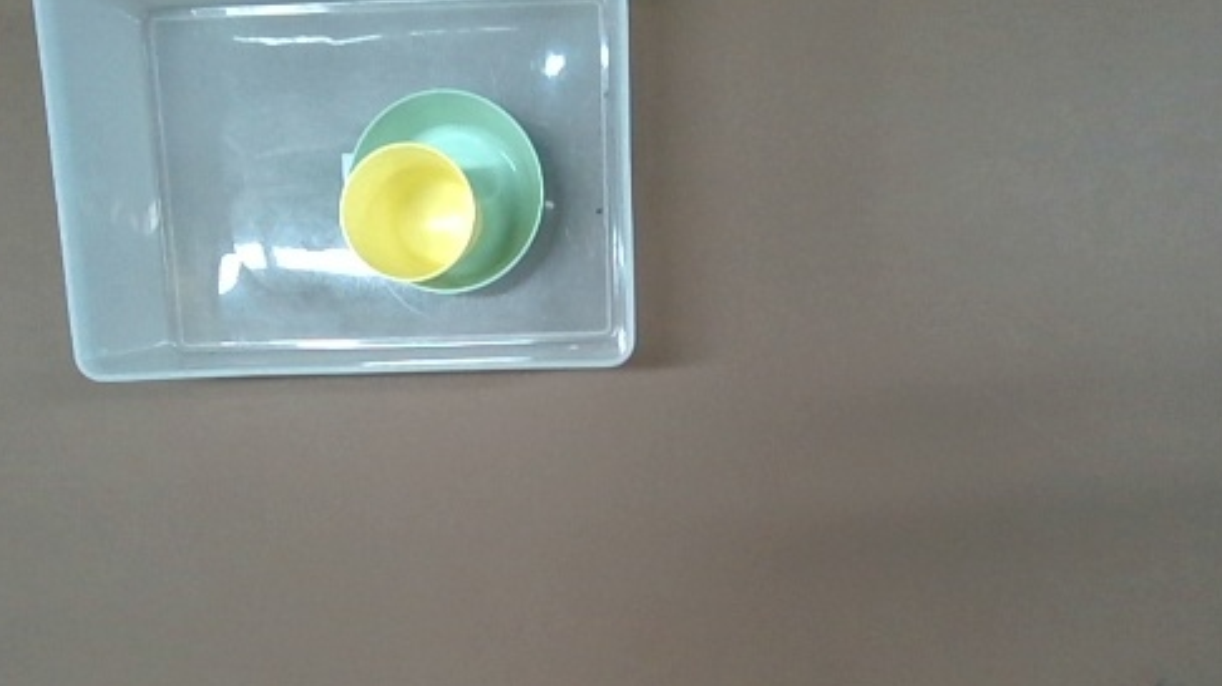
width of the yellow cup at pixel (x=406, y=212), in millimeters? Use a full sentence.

The true width of the yellow cup at pixel (x=406, y=212) is 76 millimeters.

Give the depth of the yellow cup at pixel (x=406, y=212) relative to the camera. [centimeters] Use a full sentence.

The yellow cup at pixel (x=406, y=212) is at a depth of 56.8 centimeters.

